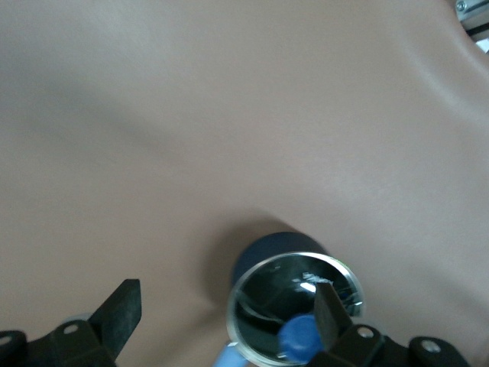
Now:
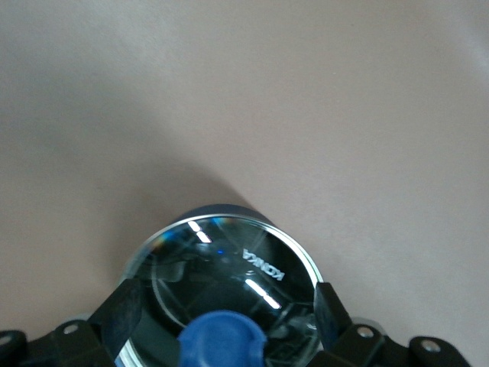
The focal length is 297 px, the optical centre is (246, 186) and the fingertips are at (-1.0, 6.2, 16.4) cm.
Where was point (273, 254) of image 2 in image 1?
[323, 271]
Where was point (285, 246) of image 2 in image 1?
[328, 265]
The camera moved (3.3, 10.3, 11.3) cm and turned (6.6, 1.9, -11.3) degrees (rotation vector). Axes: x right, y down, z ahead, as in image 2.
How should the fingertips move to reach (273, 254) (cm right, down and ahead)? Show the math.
In image 1: (323, 271)
Lens distortion: small
Without the rotation = (323, 271) rotated by (-6.6, -1.9, 11.3) degrees = (294, 322)
Disparity in y = 322 − 254 = 68 px
Pixels from centre = 322 − 186 = 136 px
Depth = (focal length × move down − pixels from centre × move ahead) / disparity = (297 × 10.3 − 136 × 11.3) / 68 = (3059.1 − 1536.8) / 68 = 1522.3 / 68 = 22.4 cm
Right of the camera = (x − centre x) × depth / focal length = (273 − 246) × 22.4 / 297 = 2.0 cm
Down from the camera = (y − centre y) × depth / focal length = (254 − 186) × 22.4 / 297 = 5.1 cm
Offset = (right, down, depth) − fingertips = (2.0, 5.1, 22.4) − (-1.0, 6.2, 16.4) = (3.0, -1.1, 6.0) cm
Would the fingertips close on that exact spot? no
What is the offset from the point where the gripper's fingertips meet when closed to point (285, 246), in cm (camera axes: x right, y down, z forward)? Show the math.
In image 1: (328, 265)
Lens distortion: small
Without the rotation = (328, 265) rotated by (-6.6, -1.9, 11.3) degrees = (300, 316)
Disparity in y = 316 − 246 = 70 px
Pixels from centre = 316 − 186 = 130 px
Depth = (focal length × move down − pixels from centre × move ahead) / disparity = (297 × 10.3 − 130 × 11.3) / 70 = (3059.1 − 1469) / 70 = 1590.1 / 70 = 22.7 cm
Right of the camera = (x − centre x) × depth / focal length = (285 − 246) × 22.7 / 297 = 3.0 cm
Down from the camera = (y − centre y) × depth / focal length = (246 − 186) × 22.7 / 297 = 4.6 cm
Offset = (right, down, depth) − fingertips = (3.0, 4.6, 22.7) − (-1.0, 6.2, 16.4) = (4.0, -1.6, 6.3) cm
Would the fingertips close on that exact spot? no
